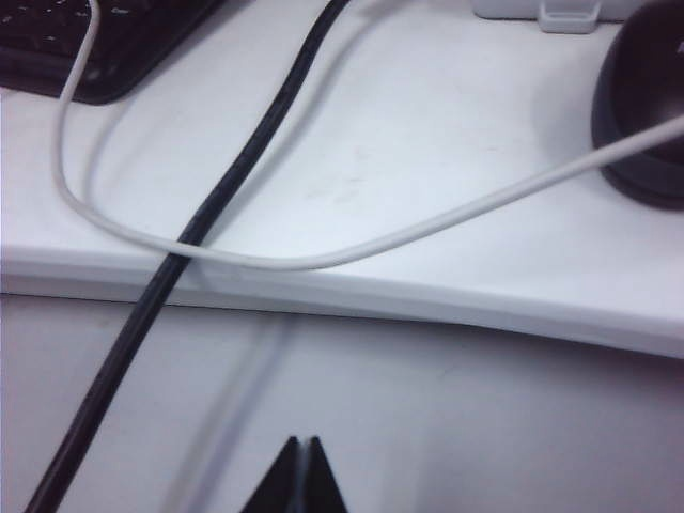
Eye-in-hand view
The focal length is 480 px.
the surface at (x=154, y=162) range from camera:
187 millimeters
distance camera to the surface at (x=375, y=356):
163 millimeters
the surface at (x=599, y=239) distance from lens:
139 millimeters
larger camera distance the surface at (x=417, y=169) or the surface at (x=155, y=60):
the surface at (x=155, y=60)
z offset the surface at (x=182, y=142) from the surface at (x=180, y=212):
26 millimeters
